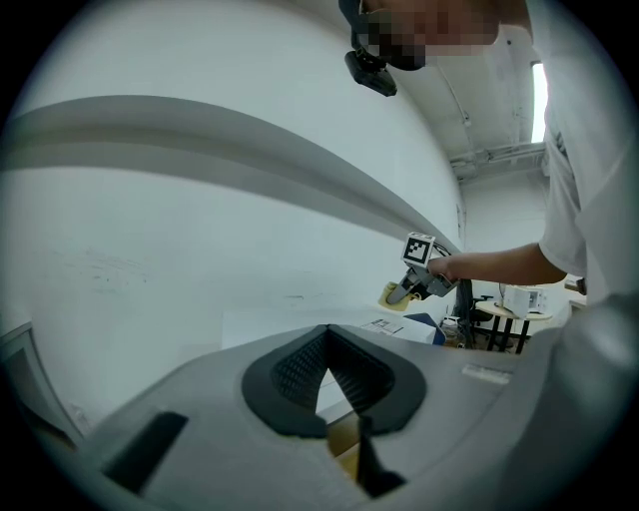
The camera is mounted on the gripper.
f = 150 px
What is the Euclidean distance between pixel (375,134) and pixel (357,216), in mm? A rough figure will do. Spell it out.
four hundred fifty-three millimetres
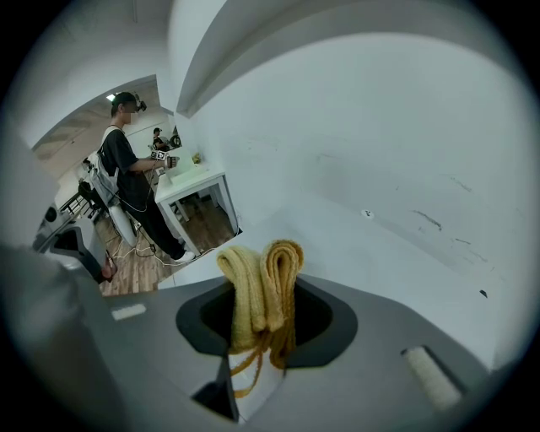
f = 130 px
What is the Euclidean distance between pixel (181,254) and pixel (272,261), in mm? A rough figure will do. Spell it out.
one thousand seven hundred millimetres
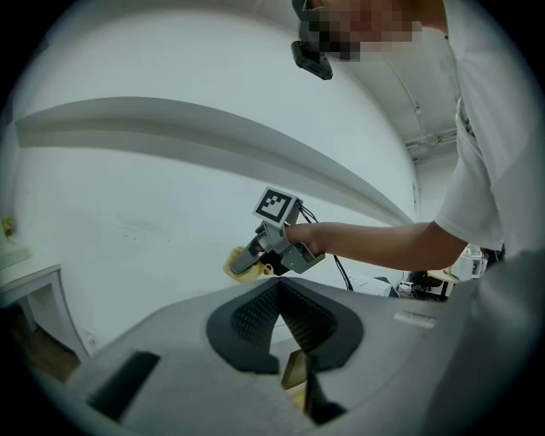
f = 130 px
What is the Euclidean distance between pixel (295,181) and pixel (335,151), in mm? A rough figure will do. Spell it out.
two hundred seventy-three millimetres
